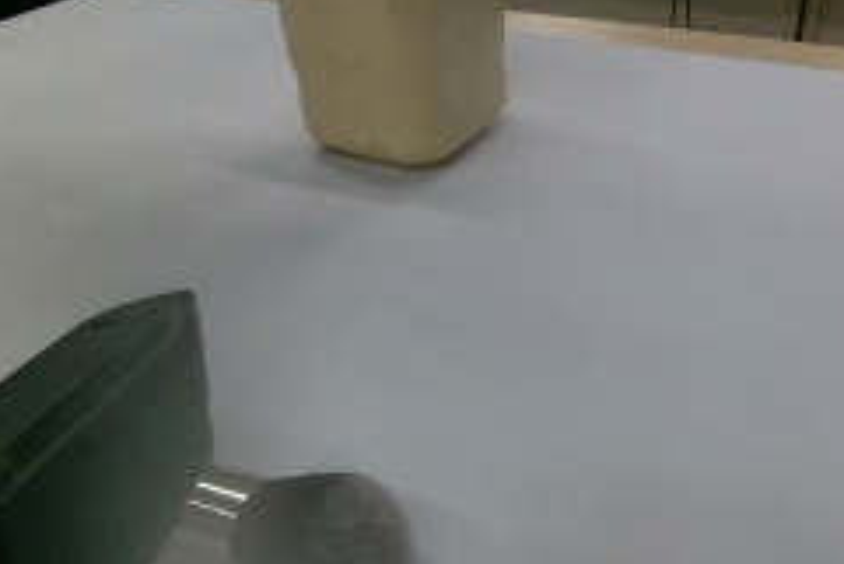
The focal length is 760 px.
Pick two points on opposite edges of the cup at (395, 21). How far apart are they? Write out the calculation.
Actual size ≈ 9.5 cm
Endpoints: (284, 28), (501, 16)
Size in pixels = √((501 - 284)² + (28 - 16)²) = 217 px
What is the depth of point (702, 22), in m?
1.522
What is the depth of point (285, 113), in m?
0.409
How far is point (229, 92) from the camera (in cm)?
43.9
